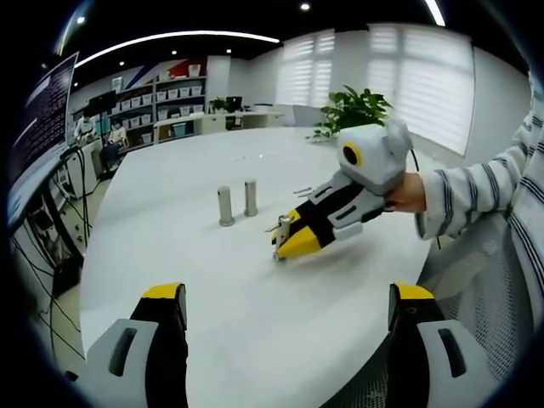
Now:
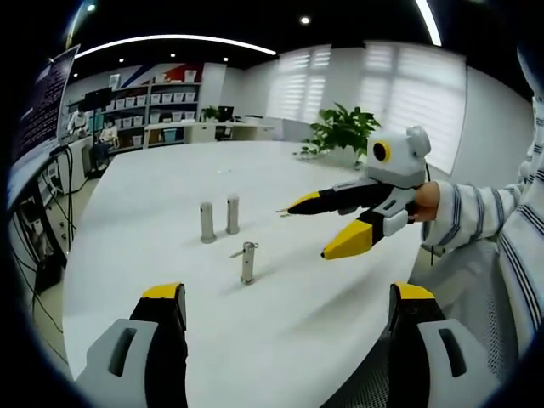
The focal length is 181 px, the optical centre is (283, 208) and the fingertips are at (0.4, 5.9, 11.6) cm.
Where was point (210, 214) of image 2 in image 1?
[228, 198]
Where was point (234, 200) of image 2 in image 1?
[251, 182]
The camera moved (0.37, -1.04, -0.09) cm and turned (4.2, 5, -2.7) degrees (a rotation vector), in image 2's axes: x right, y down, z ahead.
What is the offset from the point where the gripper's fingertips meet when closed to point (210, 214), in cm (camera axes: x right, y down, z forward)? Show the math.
Same point in image 1: (228, 198)
Lens distortion: small
Without the rotation = (228, 198) rotated by (-4.2, -5, 2.7) degrees = (211, 208)
Disparity in y = 208 - 214 = -6 px, too small to triangulate
Depth ≈ 25.8 cm
Right of the camera ≈ -11.1 cm
Down from the camera ≈ 0.9 cm
Offset = (right, down, depth) - fingertips = (-11.1, 0.9, 25.8) - (0.4, 5.9, 11.6) = (-11.5, -5.0, 14.2) cm
Would closing now pinch that exact spot? no
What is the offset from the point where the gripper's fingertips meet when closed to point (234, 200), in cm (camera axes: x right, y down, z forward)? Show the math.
Same point in image 1: (251, 182)
Lens distortion: small
Without the rotation = (251, 182) rotated by (-4.2, -5, 2.7) degrees = (236, 193)
Disparity in y = 193 - 200 = -7 px, too small to triangulate
Depth ≈ 28.0 cm
Right of the camera ≈ -7.9 cm
Down from the camera ≈ -1.3 cm
Offset = (right, down, depth) - fingertips = (-7.9, -1.3, 28.0) - (0.4, 5.9, 11.6) = (-8.3, -7.2, 16.4) cm
Would closing now pinch that exact spot? no
